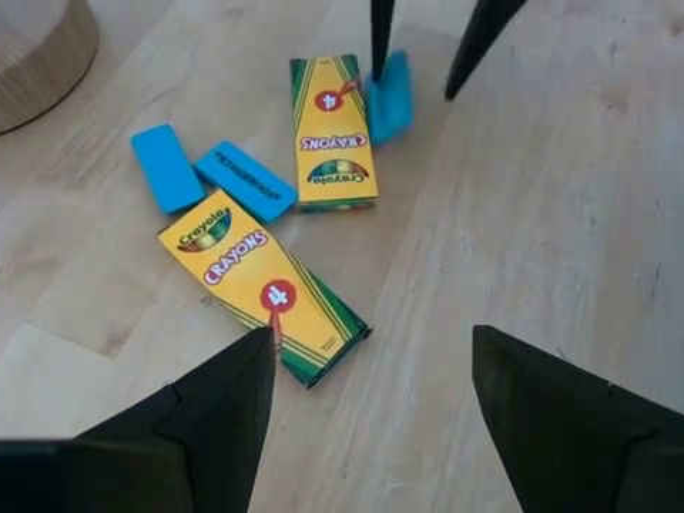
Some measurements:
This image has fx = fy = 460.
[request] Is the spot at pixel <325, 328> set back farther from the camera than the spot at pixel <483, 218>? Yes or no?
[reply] No.
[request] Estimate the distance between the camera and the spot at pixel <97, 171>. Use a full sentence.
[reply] Along the camera's viewing axis, the spot at pixel <97, 171> is 0.233 metres out.
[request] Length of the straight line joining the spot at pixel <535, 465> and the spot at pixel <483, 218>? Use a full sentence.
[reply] In the real scene, the spot at pixel <535, 465> and the spot at pixel <483, 218> are separated by 0.162 metres, point to point.
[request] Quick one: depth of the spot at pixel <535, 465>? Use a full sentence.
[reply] From the viewpoint of this photo, the spot at pixel <535, 465> is 0.081 metres away.
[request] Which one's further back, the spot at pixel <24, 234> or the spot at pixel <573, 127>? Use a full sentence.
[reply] Of the spot at pixel <24, 234> and the spot at pixel <573, 127>, the camera is farther from the spot at pixel <573, 127>.
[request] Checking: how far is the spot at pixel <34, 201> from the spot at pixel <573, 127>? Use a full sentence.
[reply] The direct distance between the spot at pixel <34, 201> and the spot at pixel <573, 127> works out to 0.286 metres.
